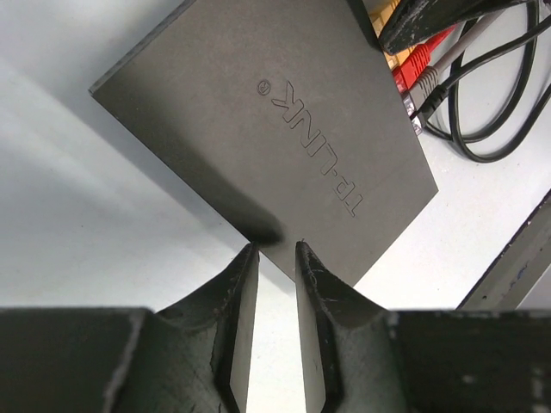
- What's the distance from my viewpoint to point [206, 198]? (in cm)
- ~12.6cm
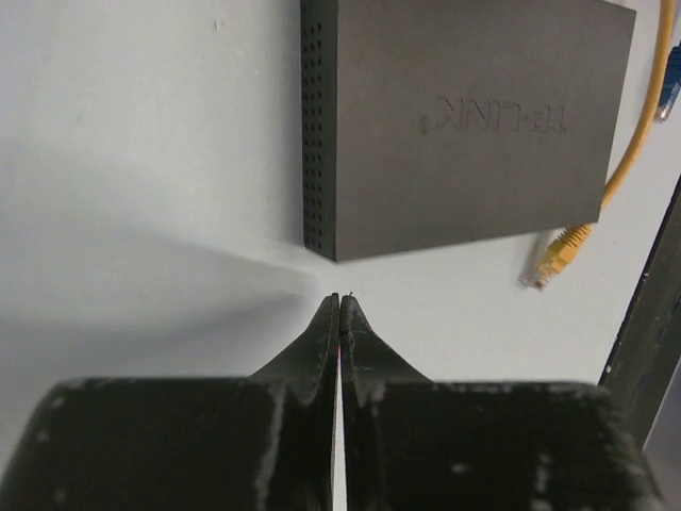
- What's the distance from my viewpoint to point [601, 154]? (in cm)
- ~20.2cm
